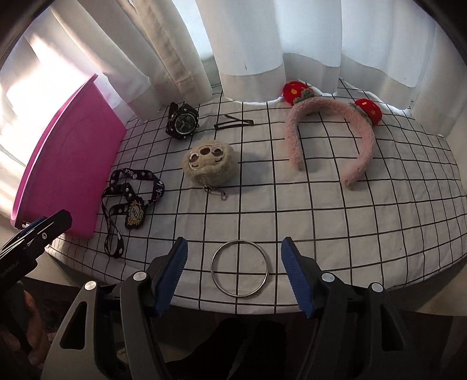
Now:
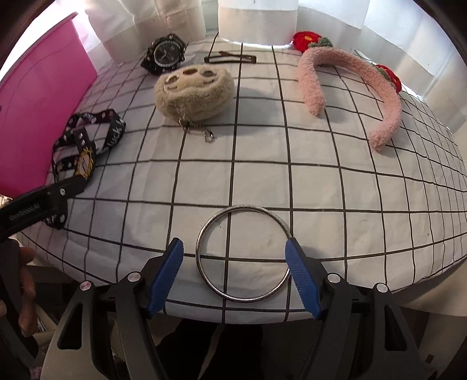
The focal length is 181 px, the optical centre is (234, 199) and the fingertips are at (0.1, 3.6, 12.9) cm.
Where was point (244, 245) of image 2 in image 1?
[247, 264]
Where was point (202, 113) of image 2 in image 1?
[217, 181]
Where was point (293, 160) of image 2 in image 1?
[278, 208]
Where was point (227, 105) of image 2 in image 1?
[233, 172]
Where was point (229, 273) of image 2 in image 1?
[238, 282]
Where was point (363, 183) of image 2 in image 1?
[332, 218]
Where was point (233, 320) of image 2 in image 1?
[241, 311]
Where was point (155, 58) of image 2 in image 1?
[176, 128]
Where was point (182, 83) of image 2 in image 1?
[201, 161]
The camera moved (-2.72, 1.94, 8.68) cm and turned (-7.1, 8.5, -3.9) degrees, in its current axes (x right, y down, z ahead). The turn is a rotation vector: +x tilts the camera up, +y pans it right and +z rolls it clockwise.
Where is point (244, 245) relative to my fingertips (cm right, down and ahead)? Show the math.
Match in image 1: (247, 264)
Lens distortion: small
Without the rotation = (247, 264) rotated by (7.1, -8.5, 3.9) degrees = (217, 240)
Disparity in x = 217 - 244 = -27 px
Pixels from centre = 217 - 234 = -17 px
Depth = (focal length * move right - pixels from centre * move ahead) / disparity = (181 * (-2.72) - (-17) * 8.68) / (-27) = (-492.32 - (-147.56)) / (-27) = -344.76 / (-27) = 12.8 cm
Right of the camera = (x - centre x) * depth / focal length = (244 - 234) * 12.8 / 181 = 0.7 cm
Down from the camera = (y - centre y) * depth / focal length = (245 - 199) * 12.8 / 181 = 3.3 cm
From the fingertips = (right, down, depth) - fingertips = (0.7, 3.3, 12.8) - (0.1, 3.6, 12.9) = (0.6, -0.3, -0.1) cm
Between the fingers? yes
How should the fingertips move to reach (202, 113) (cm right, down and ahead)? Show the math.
Match in image 1: (217, 181)
Lens distortion: too large to triangulate
Depth ≈ 14.1 cm
Right of the camera ≈ -2.8 cm
Down from the camera ≈ -7.4 cm
From the fingertips = (right, down, depth) - fingertips = (-2.8, -7.4, 14.1) - (0.1, 3.6, 12.9) = (-2.9, -11.0, 1.2) cm
Between the fingers? no
